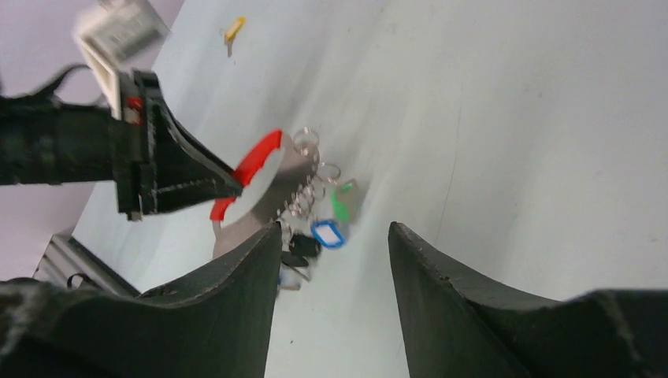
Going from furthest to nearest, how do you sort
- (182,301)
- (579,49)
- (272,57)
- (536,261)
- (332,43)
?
(272,57) → (332,43) → (579,49) → (536,261) → (182,301)

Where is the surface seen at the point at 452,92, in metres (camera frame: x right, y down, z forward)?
(0.114, -0.097, 0.333)

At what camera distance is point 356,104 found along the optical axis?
1.279 ft

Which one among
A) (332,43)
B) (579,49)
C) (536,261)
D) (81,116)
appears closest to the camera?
(81,116)

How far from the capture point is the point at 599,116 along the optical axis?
26.1 cm

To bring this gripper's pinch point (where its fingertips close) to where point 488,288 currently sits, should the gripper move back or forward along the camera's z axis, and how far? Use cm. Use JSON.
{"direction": "back", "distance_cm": 7.2}

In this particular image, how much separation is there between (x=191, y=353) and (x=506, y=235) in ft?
0.863

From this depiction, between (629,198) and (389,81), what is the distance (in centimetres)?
24.0

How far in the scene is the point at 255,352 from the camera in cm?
10.2

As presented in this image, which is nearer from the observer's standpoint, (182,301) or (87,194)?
(182,301)

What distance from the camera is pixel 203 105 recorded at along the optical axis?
1.826 ft

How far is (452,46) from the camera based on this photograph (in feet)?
1.145

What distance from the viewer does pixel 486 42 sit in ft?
1.085

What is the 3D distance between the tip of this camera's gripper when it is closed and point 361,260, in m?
0.185

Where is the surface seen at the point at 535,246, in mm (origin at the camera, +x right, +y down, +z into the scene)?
(151, 43, 255)

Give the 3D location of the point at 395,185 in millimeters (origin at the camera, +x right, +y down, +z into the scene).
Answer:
(57, -5, 332)

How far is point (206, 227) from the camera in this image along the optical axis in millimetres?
456

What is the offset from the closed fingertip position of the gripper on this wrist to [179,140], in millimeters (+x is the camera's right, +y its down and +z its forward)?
(-119, -55, 106)

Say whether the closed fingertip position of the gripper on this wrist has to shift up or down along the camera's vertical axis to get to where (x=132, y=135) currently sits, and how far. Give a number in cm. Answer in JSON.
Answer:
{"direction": "up", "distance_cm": 5.5}

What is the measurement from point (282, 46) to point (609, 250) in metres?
0.454

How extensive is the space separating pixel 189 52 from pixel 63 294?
71.0 centimetres

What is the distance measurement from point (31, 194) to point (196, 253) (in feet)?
1.492

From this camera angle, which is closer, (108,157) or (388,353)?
(108,157)

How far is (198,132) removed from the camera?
1.766 ft

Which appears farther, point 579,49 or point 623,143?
point 579,49

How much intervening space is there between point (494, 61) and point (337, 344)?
0.304m

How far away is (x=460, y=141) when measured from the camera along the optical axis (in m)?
0.312
